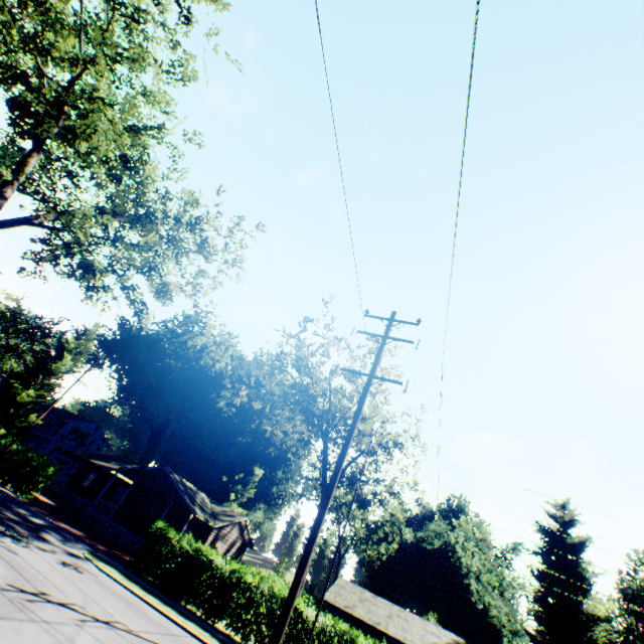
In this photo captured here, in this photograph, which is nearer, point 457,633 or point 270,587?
point 270,587

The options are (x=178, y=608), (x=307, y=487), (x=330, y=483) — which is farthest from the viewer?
(x=307, y=487)

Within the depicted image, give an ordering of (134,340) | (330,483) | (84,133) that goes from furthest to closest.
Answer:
(134,340) → (84,133) → (330,483)

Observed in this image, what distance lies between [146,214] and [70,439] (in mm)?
60339

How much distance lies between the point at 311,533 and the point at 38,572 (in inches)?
502

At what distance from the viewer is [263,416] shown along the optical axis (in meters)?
58.2

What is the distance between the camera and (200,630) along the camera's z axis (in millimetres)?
15789

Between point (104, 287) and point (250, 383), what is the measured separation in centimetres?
4687

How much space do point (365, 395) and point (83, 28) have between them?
1785 centimetres

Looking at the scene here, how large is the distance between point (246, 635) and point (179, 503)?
14.9 m

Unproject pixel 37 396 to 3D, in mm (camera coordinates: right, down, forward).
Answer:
(-35809, 9443, 40562)

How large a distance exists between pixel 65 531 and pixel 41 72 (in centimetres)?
2674

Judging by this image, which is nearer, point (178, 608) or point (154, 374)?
point (178, 608)

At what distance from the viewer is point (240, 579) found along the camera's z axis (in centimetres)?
1884

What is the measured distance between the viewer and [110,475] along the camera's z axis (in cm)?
3775

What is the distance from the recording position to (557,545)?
38.5m

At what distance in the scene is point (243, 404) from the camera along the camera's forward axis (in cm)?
5728

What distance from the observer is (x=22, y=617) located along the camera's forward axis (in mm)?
8812

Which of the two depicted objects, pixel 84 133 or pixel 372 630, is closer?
pixel 84 133

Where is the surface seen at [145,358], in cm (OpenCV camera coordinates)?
(-3210, 668, 5853)

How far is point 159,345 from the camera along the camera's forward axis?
187 ft

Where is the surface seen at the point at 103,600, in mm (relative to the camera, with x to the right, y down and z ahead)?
(-8990, 11429, 13227)

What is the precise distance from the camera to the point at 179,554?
20.4 metres
